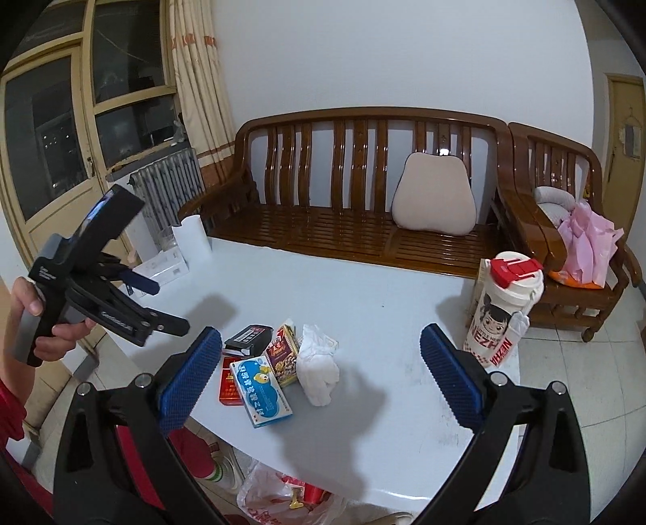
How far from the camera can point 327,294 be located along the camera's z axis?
21.01 inches

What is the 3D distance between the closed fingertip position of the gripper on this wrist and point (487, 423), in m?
0.094

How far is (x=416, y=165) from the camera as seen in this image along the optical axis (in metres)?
1.109

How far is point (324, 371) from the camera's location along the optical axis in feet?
1.083

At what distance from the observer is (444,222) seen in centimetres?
105.6

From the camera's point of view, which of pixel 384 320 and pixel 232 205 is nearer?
pixel 384 320

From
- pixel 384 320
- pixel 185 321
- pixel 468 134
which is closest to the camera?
pixel 185 321

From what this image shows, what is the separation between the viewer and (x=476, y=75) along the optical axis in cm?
83.5

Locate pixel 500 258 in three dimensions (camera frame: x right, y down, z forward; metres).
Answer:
(0.228, -0.001, 0.262)

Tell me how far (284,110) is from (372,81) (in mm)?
585

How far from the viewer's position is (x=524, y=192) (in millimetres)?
890

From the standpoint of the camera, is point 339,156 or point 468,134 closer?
point 468,134

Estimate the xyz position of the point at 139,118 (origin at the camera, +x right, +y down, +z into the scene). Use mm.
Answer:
(-1290, -988, 1163)

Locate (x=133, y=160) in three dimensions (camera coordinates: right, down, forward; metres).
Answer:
(-1.174, -0.610, 1.110)

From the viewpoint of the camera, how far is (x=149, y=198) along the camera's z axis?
3.622 feet

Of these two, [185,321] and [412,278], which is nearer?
[185,321]

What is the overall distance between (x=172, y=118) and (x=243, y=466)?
2.107 metres

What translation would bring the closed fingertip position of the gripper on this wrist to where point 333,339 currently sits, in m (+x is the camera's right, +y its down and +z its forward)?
(0.016, 0.104, 0.288)

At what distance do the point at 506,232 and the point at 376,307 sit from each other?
0.804 metres

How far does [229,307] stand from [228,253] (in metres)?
0.246

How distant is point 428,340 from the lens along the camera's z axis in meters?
0.101

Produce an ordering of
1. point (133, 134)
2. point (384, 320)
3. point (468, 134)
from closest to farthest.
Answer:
point (384, 320) < point (468, 134) < point (133, 134)

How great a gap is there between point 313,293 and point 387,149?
104.1 cm

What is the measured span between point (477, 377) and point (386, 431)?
0.296 metres

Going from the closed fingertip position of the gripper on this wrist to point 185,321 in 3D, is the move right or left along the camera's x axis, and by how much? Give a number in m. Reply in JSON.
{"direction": "left", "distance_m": 0.133}

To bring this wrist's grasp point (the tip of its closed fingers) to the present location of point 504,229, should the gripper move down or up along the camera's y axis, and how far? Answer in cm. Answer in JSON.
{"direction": "up", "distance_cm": 17.2}

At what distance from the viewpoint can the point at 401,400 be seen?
0.318 meters
